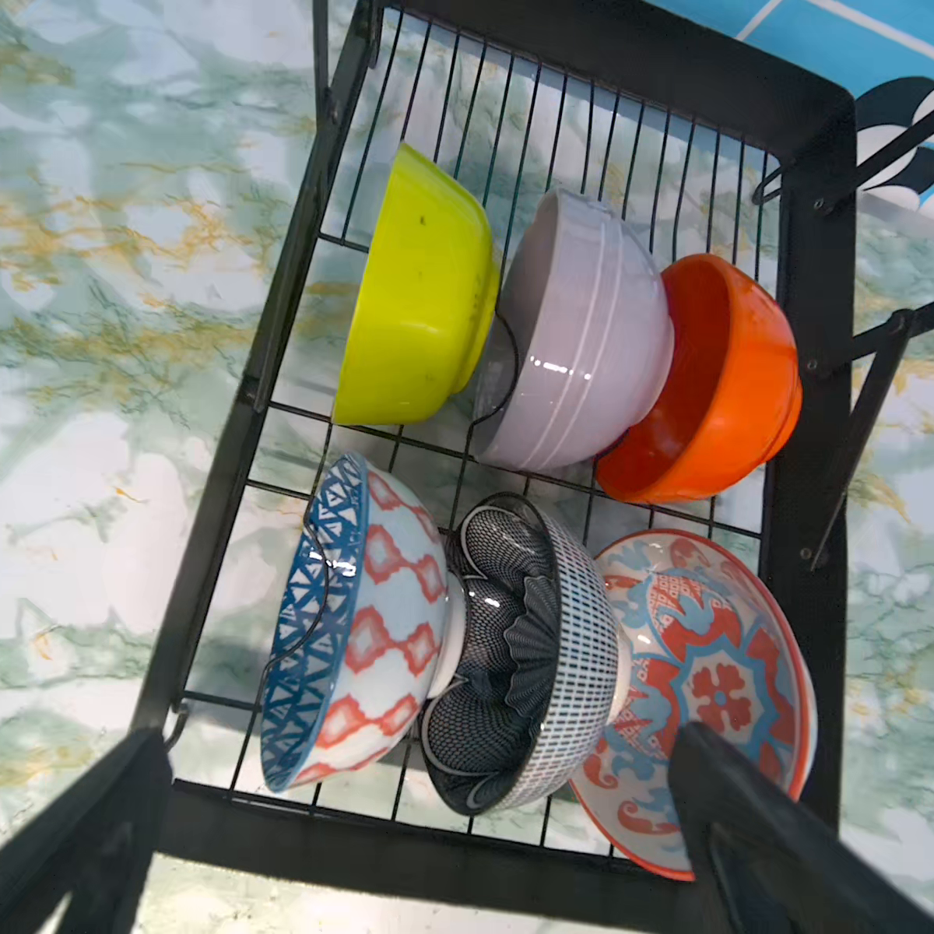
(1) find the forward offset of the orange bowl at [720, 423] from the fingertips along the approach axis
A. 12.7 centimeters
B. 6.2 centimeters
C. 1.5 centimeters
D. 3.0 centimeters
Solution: A
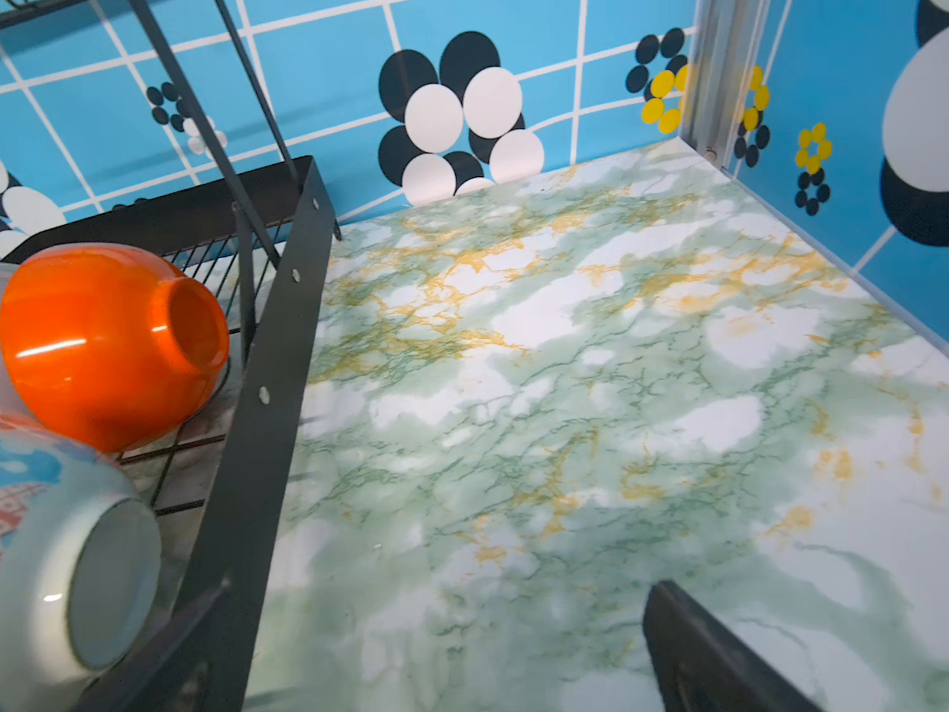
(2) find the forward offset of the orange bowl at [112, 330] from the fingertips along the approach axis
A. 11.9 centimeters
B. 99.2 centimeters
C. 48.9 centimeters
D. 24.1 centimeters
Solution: A
